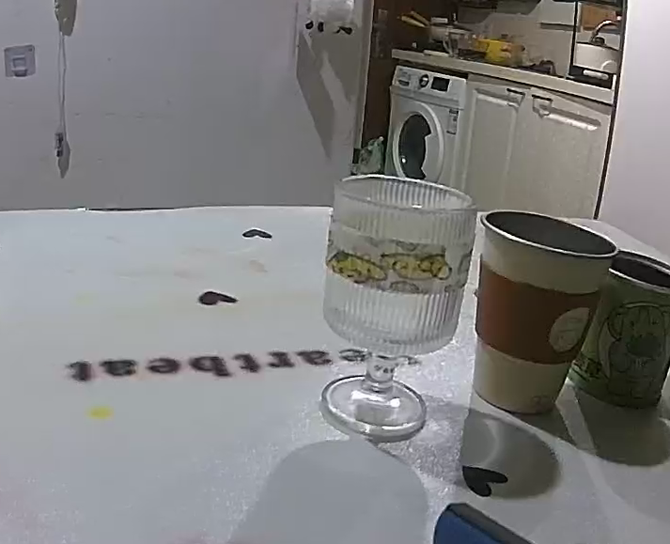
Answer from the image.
estimated 3D distance, point (490, 448) to point (450, 153)	2.7 metres
deeper of point (501, 188) and point (592, 421)	Point (501, 188)
depth to point (336, 51)	1.4 metres
camera range to point (175, 448)	0.3 metres
viewer distance to point (490, 448)	0.4 metres
real distance point (336, 51) to point (501, 188)	1.5 metres
point (450, 153) distance from viewpoint	3.0 metres
point (553, 106) z-depth	2.4 metres
